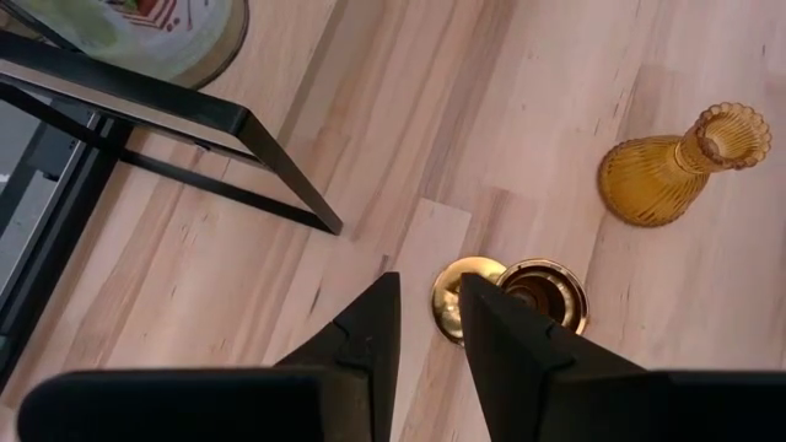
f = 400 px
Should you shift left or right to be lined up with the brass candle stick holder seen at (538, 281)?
right
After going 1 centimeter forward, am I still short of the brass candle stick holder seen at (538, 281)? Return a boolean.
true
